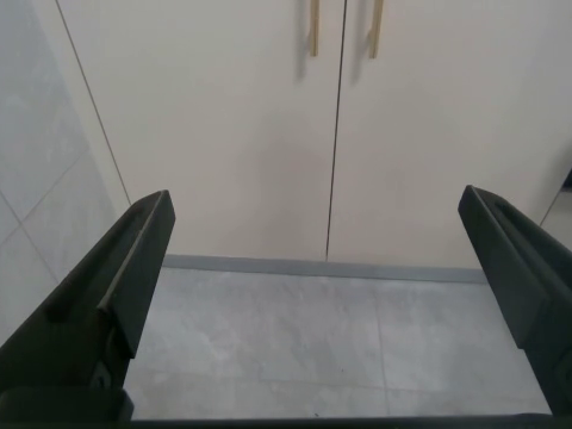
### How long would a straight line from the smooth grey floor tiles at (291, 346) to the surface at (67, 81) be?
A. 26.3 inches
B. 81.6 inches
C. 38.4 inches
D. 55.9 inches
A. 26.3 inches

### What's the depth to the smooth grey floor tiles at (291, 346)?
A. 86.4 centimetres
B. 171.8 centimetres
A. 86.4 centimetres

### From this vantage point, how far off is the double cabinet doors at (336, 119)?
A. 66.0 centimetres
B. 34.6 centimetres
A. 66.0 centimetres

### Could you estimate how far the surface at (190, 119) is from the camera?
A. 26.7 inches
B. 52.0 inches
A. 26.7 inches

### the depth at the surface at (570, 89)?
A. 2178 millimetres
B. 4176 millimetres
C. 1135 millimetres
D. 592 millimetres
D. 592 millimetres

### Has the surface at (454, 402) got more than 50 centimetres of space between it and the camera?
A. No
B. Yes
B. Yes

